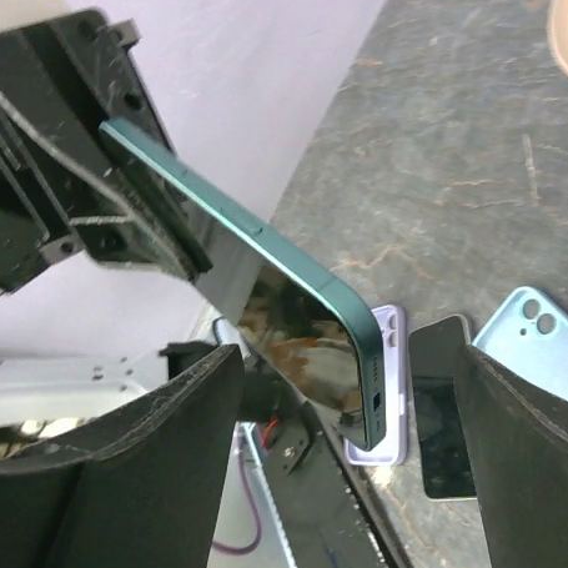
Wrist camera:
From the lilac phone case near 388,452, the jaws are off to the left as seen in the photo.
Decreasing the gripper's distance from the black phone requires a lateral move to the right.
In image terms, the vertical direction the black phone must move to reach the lilac phone case near 388,452 is down.
